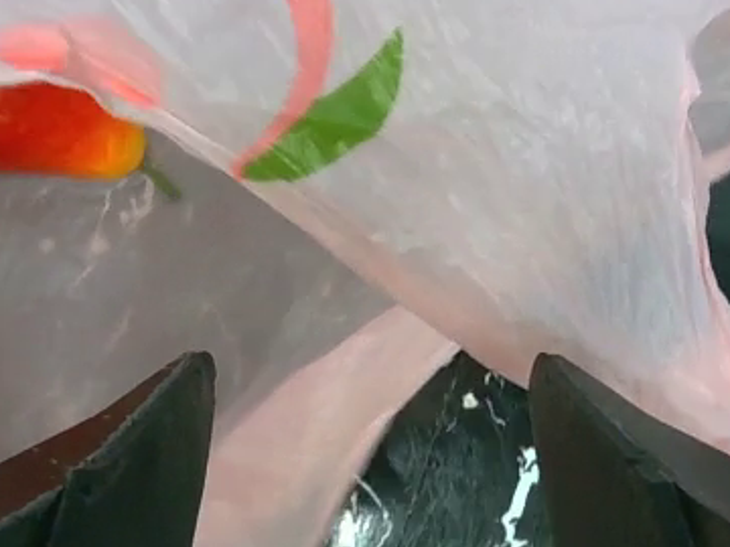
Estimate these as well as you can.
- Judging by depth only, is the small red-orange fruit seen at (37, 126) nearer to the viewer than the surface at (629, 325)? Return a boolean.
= false
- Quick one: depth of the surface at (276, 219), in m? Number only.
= 0.342
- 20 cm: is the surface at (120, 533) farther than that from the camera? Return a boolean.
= false
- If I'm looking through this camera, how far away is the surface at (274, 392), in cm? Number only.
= 33.0
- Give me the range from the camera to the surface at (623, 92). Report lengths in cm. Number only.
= 16.3
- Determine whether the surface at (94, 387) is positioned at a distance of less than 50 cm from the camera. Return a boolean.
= true
